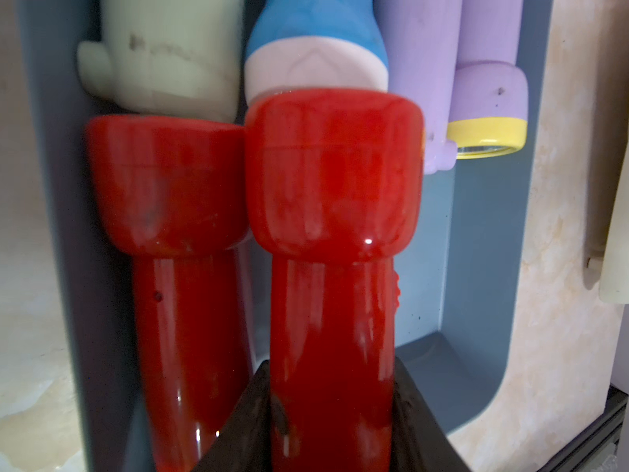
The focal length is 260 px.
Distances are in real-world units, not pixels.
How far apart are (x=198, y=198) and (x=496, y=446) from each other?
334mm

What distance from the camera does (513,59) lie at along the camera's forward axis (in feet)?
0.38

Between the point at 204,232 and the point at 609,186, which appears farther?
the point at 609,186

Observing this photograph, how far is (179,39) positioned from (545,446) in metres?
0.47

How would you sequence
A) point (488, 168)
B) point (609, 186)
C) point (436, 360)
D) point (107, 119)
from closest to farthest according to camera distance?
point (107, 119) → point (488, 168) → point (436, 360) → point (609, 186)

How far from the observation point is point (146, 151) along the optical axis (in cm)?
6.3

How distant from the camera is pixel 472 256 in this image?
0.529ft

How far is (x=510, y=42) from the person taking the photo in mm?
112

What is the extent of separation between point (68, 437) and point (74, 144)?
105 mm

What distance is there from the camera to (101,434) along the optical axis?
0.246 ft

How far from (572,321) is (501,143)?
0.927 ft

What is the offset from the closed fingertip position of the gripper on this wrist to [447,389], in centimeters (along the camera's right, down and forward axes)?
(7.6, 3.9, 6.1)

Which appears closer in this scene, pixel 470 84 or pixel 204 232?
pixel 204 232

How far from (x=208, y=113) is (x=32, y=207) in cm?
6.7

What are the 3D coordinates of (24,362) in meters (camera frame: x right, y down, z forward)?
(-0.099, 0.040, 0.095)

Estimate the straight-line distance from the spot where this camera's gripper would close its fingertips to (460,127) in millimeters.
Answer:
114

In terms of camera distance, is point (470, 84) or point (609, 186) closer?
point (470, 84)

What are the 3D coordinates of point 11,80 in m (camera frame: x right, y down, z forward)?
(-0.091, -0.044, 0.082)

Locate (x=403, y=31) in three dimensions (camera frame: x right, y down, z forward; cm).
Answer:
(3.4, -7.2, 9.6)

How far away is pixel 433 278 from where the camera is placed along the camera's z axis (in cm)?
17.1

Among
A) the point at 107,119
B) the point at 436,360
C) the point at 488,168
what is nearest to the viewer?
the point at 107,119

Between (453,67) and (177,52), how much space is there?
0.333 ft

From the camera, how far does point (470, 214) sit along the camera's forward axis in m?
0.16

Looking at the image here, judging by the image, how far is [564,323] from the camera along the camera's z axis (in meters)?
0.27

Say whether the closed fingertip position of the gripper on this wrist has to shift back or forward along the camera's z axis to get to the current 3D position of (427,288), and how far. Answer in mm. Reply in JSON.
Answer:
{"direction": "forward", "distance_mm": 73}

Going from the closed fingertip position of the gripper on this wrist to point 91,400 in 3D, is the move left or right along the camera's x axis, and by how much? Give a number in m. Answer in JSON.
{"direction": "left", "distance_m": 0.061}

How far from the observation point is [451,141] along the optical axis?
0.11m
